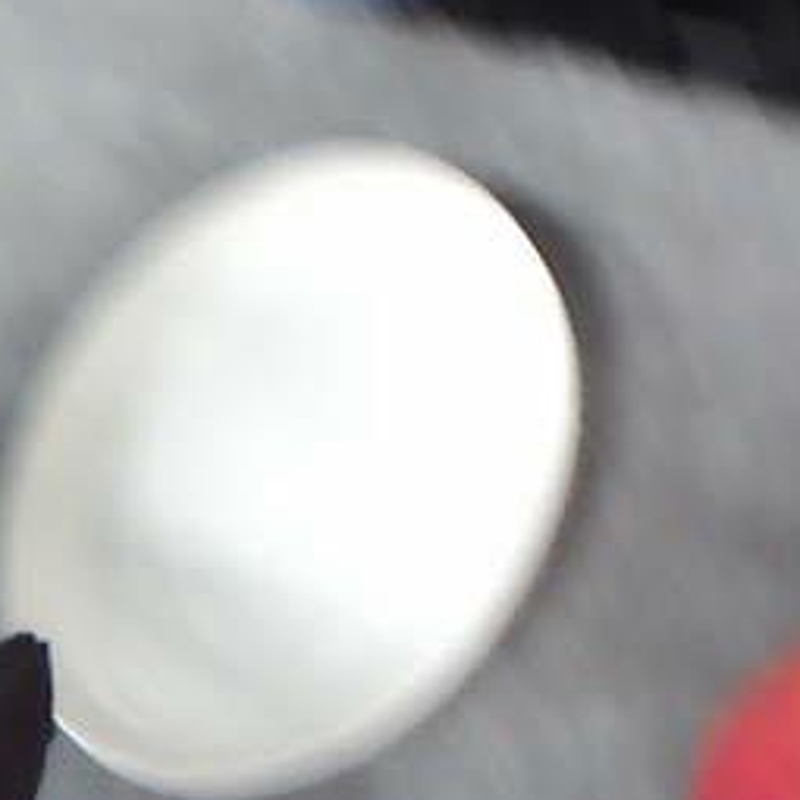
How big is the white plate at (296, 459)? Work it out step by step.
Actual size ~ 20.1 cm
Edges: (135, 780), (441, 168)
Size in pixels = sqrt((441 - 135)**2 + (780 - 168)**2) = 684 px
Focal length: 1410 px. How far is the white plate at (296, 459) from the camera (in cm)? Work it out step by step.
Depth = focal length * actual size / size in pixels = 1410 * 20.1 / 684 = 41.4 cm
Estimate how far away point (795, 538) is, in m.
0.369
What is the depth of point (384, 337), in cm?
45.6
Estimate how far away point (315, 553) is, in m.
0.430
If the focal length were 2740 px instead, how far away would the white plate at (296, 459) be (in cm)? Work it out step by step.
Depth = focal length * actual size / size in pixels = 2740 * 20.1 / 684 = 80.5 cm
